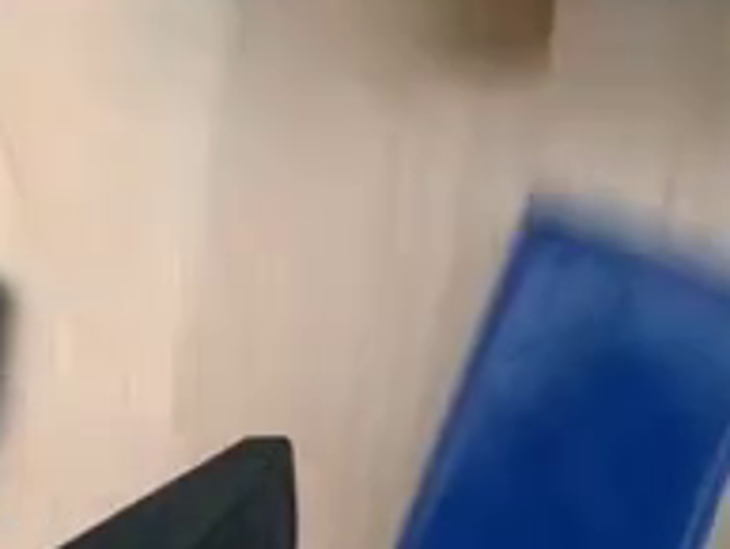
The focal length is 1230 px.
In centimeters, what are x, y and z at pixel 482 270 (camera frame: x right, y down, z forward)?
(1.6, -0.1, 16.4)

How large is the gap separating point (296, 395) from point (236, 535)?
7.9cm

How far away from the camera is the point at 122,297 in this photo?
175 mm

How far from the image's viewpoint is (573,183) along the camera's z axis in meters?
0.163

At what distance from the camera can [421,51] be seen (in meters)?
0.170

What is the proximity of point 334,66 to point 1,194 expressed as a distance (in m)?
0.051

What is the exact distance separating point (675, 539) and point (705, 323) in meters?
0.025

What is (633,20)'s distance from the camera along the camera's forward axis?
16.4 centimetres

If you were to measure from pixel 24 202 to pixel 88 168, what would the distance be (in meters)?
0.011

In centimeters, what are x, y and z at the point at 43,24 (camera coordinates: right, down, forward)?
(-4.6, -3.6, 18.3)

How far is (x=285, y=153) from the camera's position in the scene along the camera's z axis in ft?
0.565

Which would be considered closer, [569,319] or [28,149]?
[569,319]

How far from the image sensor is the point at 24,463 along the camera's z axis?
17.5 centimetres

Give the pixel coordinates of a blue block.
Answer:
(580, 531)

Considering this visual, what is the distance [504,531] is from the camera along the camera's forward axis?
0.142 m

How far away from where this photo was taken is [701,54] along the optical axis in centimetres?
16.1
